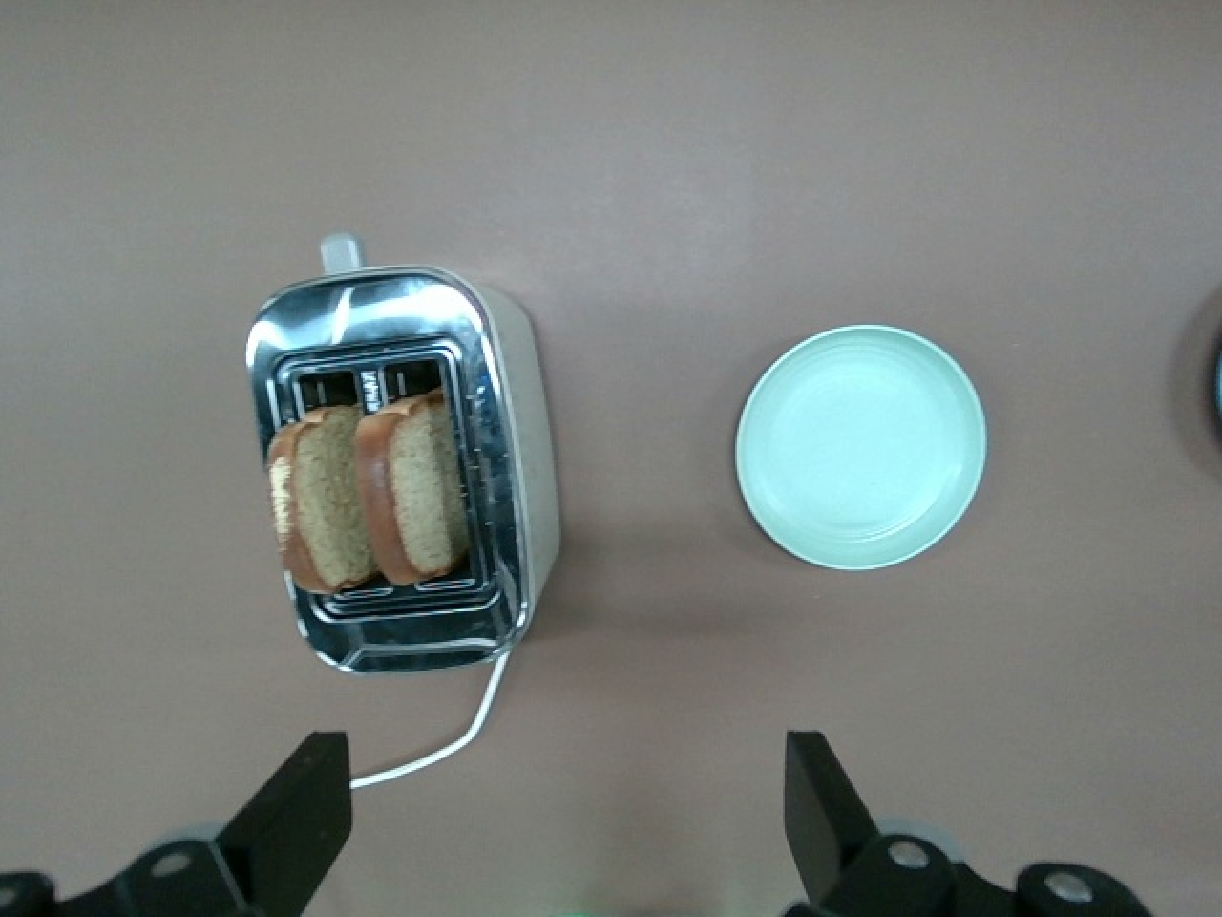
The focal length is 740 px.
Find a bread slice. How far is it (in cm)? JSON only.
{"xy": [312, 457], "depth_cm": 41.8}
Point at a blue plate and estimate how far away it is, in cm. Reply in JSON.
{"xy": [863, 440], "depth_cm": 60.8}
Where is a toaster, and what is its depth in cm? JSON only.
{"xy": [363, 335], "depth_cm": 43.1}
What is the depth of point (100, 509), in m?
0.65
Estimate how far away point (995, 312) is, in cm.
59.3
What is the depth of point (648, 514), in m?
0.63
